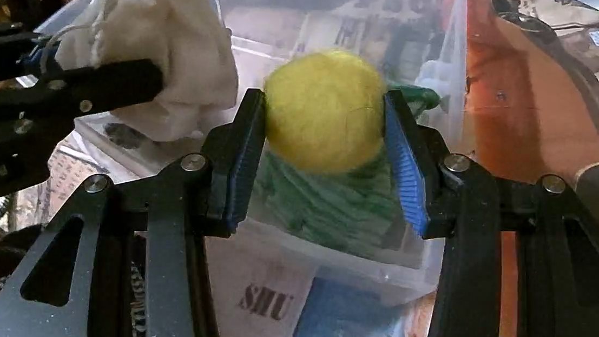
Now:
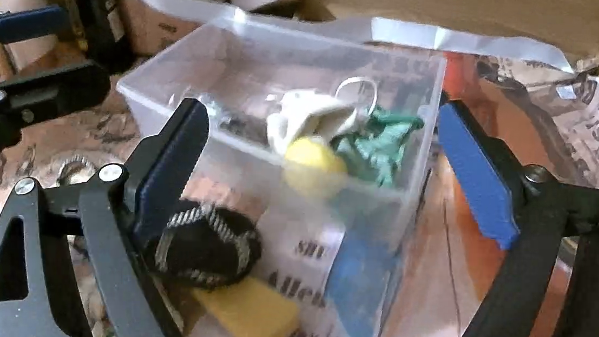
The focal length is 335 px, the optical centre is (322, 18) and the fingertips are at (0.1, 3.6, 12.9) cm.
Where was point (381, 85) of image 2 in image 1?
[367, 29]
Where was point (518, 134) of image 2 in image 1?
[560, 97]
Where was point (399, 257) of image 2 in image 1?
[399, 317]
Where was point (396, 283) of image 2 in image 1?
out of view
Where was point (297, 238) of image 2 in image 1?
[243, 282]
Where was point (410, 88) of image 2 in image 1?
[407, 33]
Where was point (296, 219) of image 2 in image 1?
[241, 250]
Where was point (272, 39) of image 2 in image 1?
out of view
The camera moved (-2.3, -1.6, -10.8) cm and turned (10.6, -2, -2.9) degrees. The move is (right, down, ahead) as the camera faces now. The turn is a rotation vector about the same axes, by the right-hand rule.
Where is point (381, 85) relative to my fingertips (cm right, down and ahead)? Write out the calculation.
Same point in image 1: (367, 29)
Lens distortion: too large to triangulate
Estimated depth ≈ 37.5 cm
Right of the camera ≈ 6.8 cm
Down from the camera ≈ 7.7 cm
From the fingertips = (right, down, depth) − fingertips = (6.8, 7.7, 37.5) − (0.1, 3.6, 12.9) = (6.7, 4.1, 24.6) cm
Between the fingers? no
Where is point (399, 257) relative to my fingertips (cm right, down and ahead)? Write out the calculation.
Same point in image 1: (399, 317)
Lens distortion: too large to triangulate
Estimated depth ≈ 18.5 cm
Right of the camera ≈ 5.4 cm
Down from the camera ≈ 16.8 cm
From the fingertips = (right, down, depth) − fingertips = (5.4, 16.8, 18.5) − (0.1, 3.6, 12.9) = (5.3, 13.2, 5.6) cm
Between the fingers? no
